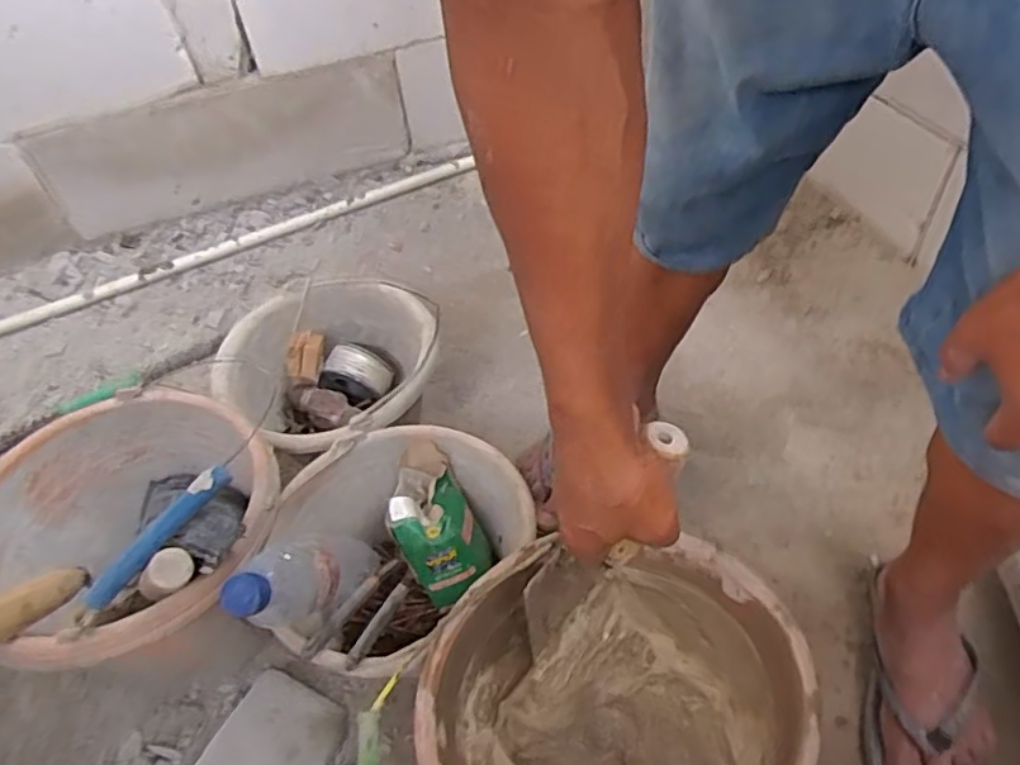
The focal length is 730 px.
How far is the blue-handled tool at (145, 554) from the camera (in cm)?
57.1
